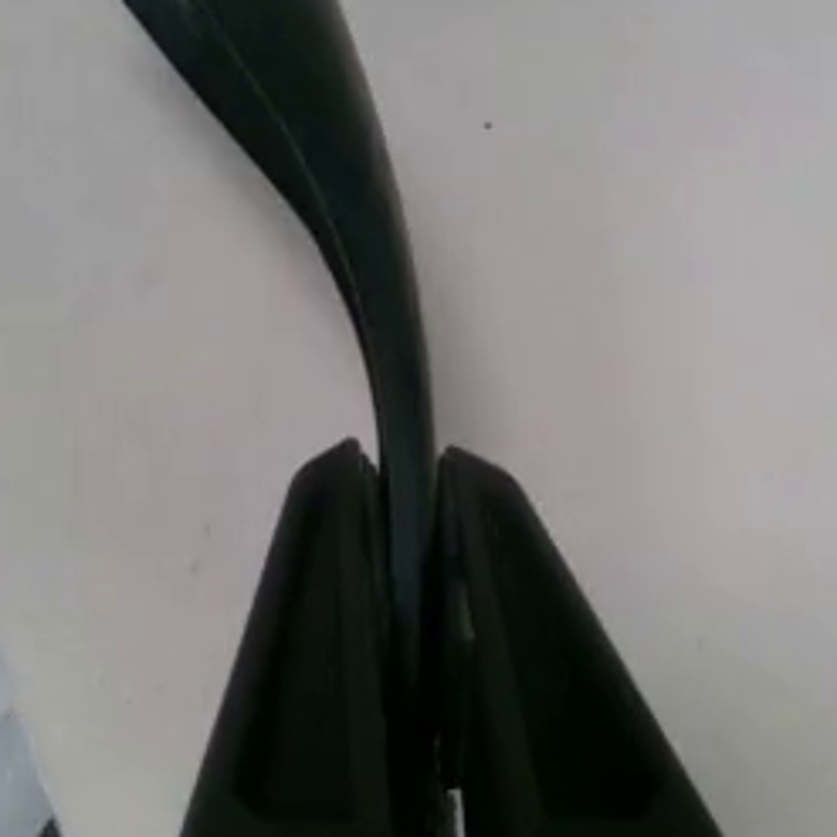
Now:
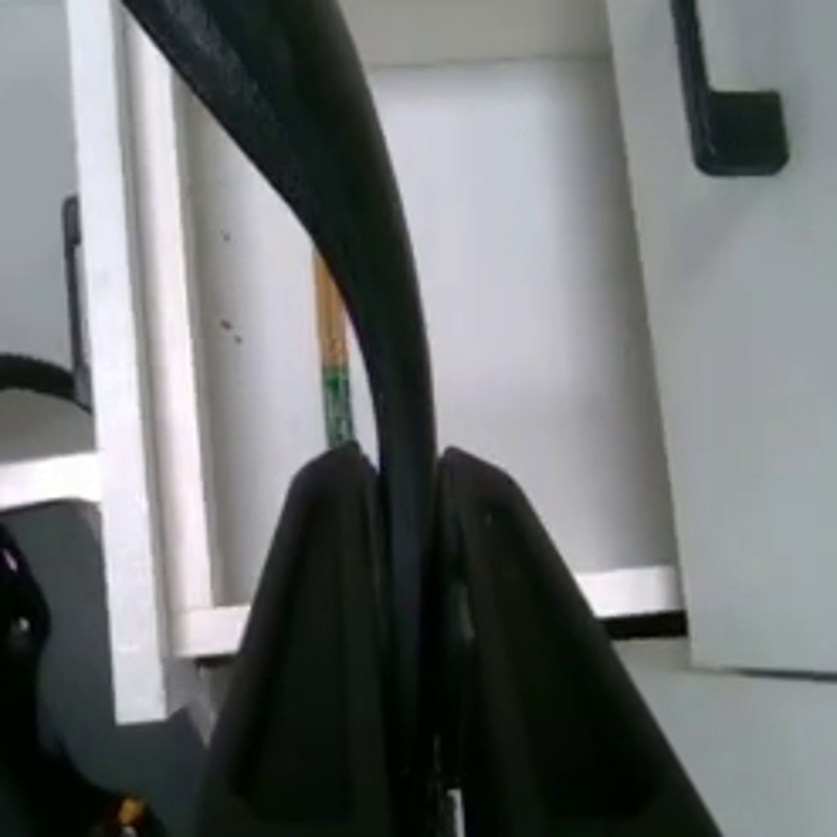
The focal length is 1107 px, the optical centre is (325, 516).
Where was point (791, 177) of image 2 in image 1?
out of view
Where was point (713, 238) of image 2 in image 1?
out of view
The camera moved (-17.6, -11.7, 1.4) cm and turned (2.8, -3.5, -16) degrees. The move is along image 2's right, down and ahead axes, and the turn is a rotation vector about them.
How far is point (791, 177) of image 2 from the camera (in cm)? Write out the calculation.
Match in image 1: out of view, so can't triangulate
Depth ≈ 26.7 cm
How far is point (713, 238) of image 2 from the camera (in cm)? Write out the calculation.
Match in image 1: out of view, so can't triangulate
Depth ≈ 31.7 cm
